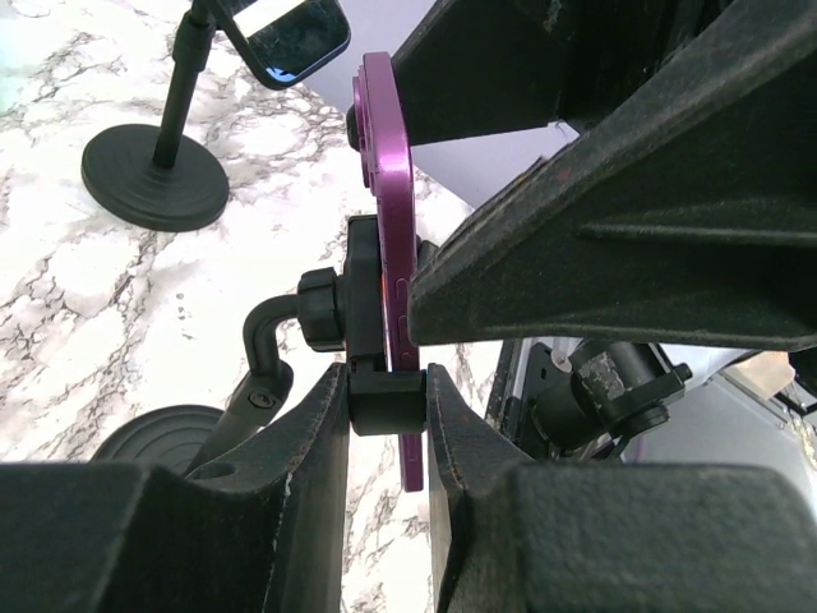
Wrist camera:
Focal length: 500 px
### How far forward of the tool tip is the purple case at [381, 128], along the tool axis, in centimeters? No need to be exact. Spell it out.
two centimetres

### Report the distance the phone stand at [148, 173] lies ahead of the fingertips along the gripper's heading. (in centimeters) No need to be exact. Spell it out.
twenty-six centimetres

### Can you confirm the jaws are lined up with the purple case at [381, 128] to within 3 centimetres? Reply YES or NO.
NO

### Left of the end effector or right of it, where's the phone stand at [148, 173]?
left

